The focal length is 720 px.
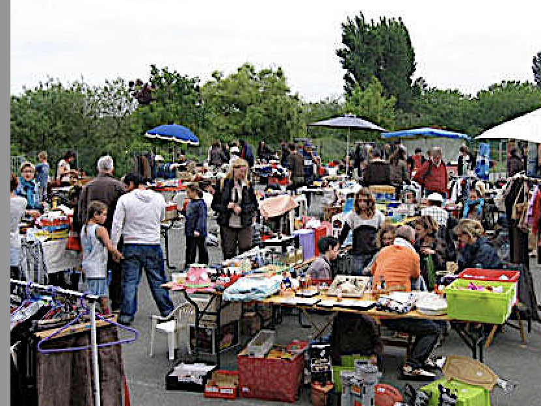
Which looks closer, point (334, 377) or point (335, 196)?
point (334, 377)

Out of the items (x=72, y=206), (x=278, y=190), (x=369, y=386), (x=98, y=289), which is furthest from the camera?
(x=278, y=190)

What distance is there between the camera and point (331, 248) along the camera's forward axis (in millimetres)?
7190

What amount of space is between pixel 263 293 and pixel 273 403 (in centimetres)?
87

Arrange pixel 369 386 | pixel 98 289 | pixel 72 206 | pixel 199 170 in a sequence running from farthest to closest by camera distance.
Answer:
pixel 199 170, pixel 72 206, pixel 98 289, pixel 369 386

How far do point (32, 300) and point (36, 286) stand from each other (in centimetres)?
12

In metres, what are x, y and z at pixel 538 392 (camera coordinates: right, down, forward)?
(2.14, 1.52, 5.64)

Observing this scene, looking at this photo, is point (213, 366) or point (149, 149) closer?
point (213, 366)

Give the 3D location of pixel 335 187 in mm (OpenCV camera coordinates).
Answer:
(1319, -309, 14428)

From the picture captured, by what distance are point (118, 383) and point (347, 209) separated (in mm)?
7863

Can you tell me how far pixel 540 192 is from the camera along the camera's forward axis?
25.9 feet

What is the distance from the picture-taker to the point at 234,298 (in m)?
5.84

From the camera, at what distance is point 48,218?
312 inches

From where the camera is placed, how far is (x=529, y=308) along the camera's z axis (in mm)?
7138

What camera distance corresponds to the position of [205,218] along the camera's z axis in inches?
376

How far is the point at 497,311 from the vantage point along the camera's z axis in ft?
15.7

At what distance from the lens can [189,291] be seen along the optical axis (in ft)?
20.3

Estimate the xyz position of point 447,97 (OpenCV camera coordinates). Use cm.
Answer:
(1212, -719, 4851)

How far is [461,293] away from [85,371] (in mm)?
2544

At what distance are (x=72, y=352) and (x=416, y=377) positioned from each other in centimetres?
305

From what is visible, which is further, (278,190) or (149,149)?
(149,149)

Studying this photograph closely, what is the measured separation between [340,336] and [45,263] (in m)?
3.48

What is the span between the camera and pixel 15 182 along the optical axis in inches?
298
